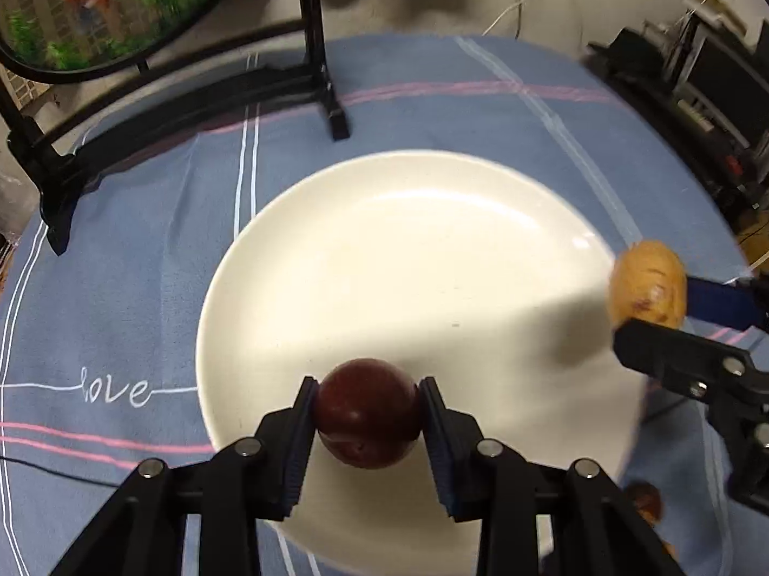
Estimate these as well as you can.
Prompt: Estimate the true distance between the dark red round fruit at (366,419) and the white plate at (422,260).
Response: approximately 131 mm

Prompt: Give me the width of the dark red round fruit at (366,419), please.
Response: approximately 35 mm

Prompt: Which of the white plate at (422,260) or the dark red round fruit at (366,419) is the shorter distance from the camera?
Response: the dark red round fruit

